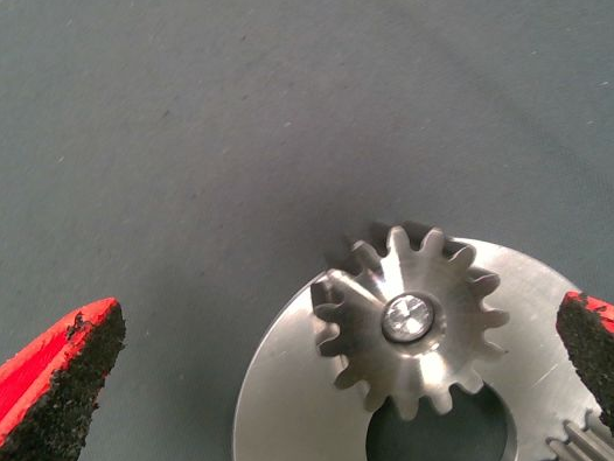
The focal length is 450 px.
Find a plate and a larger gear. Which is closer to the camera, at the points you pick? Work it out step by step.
Plate: pixel (287, 413), depth ~ 13.9 cm
Larger gear: pixel (409, 320), depth ~ 11.1 cm
Depths: 11.1 < 13.9
Answer: larger gear
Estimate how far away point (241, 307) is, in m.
0.144
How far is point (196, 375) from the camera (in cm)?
14.3
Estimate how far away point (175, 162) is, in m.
0.143
